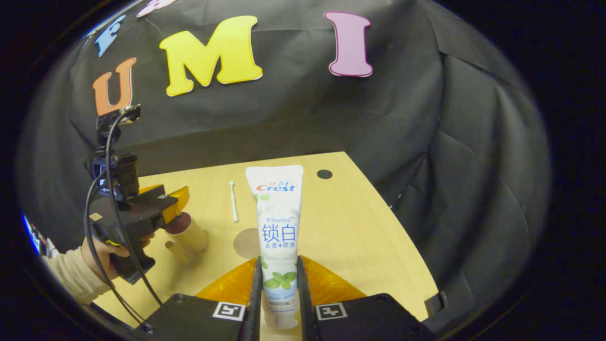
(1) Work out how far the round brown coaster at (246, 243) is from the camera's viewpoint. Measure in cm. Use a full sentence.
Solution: From the lens, the round brown coaster at (246, 243) is about 36.4 cm away.
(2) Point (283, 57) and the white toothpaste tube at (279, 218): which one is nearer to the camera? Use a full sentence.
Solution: Between the white toothpaste tube at (279, 218) and point (283, 57), the nearer to the camera turns out to be the white toothpaste tube at (279, 218).
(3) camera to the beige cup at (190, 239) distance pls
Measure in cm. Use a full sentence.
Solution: The distance from the camera to the beige cup at (190, 239) is 29.1 cm.
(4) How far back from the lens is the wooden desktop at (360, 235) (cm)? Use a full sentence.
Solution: The camera is separated from the wooden desktop at (360, 235) by 39.3 cm.
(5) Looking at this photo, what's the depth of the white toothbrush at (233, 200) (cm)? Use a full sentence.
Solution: The white toothbrush at (233, 200) is at a depth of 48.4 cm.
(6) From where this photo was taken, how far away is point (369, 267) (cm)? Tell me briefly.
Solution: Point (369, 267) is at a depth of 31.5 cm.
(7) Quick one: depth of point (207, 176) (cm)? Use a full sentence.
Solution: Relative to the camera, point (207, 176) sits at a depth of 58.7 cm.
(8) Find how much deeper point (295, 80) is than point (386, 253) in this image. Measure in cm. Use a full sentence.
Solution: The depth offset of point (295, 80) relative to point (386, 253) is 16.0 cm.
